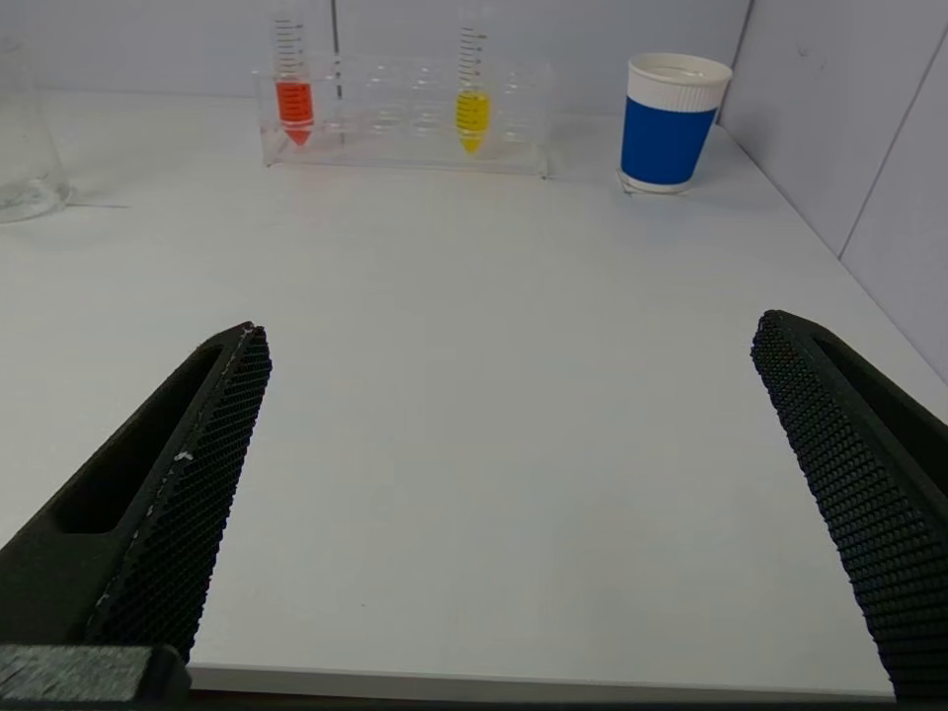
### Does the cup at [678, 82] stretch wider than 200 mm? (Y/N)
N

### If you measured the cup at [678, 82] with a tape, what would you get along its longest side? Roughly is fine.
107 mm

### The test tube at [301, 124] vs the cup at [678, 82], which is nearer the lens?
The cup

